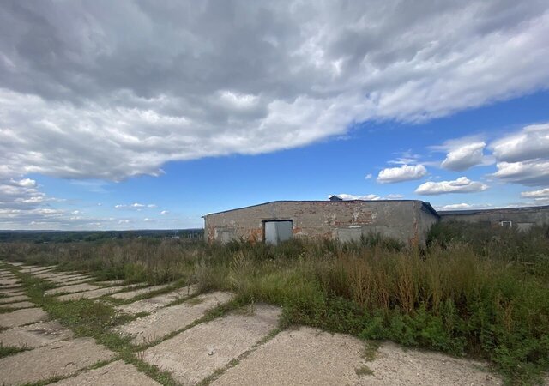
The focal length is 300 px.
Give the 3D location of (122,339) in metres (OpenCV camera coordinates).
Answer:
(-2.24, 2.16, 4.41)

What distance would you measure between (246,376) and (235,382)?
0.46 ft

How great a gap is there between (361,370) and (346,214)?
11545mm

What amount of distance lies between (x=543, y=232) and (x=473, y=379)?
41.9ft

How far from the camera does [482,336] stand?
3.47 m

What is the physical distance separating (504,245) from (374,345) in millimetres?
7072

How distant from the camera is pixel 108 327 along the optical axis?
497cm

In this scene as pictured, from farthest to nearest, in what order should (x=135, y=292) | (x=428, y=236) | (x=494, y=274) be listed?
(x=428, y=236)
(x=135, y=292)
(x=494, y=274)

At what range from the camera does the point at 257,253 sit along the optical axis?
38.9ft

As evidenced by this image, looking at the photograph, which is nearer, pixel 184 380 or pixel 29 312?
pixel 184 380

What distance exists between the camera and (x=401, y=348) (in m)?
3.65

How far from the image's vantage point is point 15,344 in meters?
4.38

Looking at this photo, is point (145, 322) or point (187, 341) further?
point (145, 322)

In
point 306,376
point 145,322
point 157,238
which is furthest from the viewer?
point 157,238

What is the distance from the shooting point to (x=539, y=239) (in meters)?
8.71

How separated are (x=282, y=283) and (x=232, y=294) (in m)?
1.21

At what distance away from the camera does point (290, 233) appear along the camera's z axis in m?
15.8

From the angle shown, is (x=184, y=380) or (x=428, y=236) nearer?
(x=184, y=380)

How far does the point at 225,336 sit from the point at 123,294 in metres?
4.34

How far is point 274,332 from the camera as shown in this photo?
4.33 metres

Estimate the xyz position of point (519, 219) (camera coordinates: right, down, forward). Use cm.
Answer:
(1938, 207, 2366)

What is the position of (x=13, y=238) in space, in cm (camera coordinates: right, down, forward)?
(-5036, 868, 5762)

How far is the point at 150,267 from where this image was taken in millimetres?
9609
